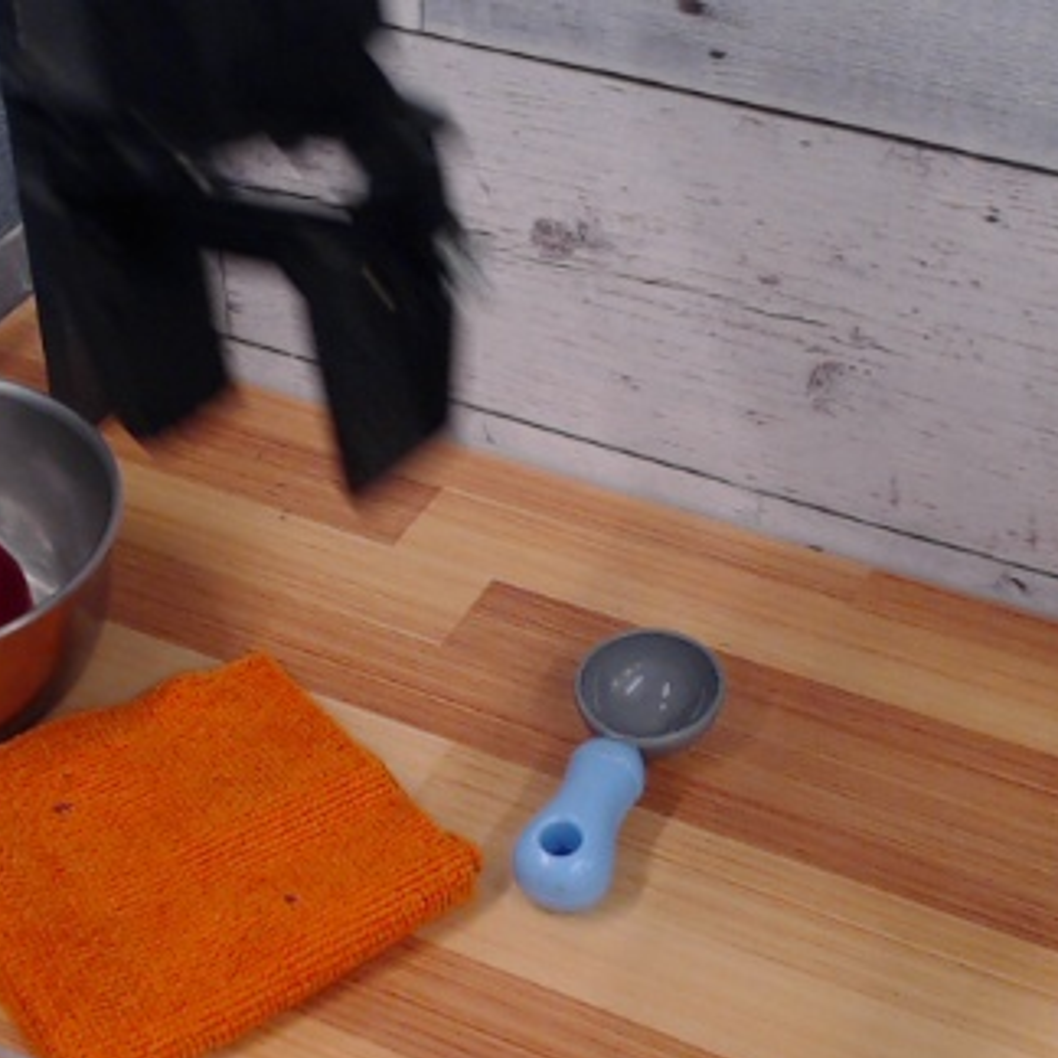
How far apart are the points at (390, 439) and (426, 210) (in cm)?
4.2
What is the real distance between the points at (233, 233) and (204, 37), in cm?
3.9
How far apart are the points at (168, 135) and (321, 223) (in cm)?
2.9
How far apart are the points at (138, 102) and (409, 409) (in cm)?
6.9
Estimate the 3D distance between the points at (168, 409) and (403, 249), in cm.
8.3
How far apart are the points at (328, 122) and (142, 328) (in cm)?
7.1
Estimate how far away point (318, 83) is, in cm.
34.3
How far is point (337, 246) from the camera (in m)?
0.326
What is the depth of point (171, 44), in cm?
32.7
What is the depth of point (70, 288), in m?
0.376
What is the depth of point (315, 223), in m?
0.342
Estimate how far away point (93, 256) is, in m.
0.367
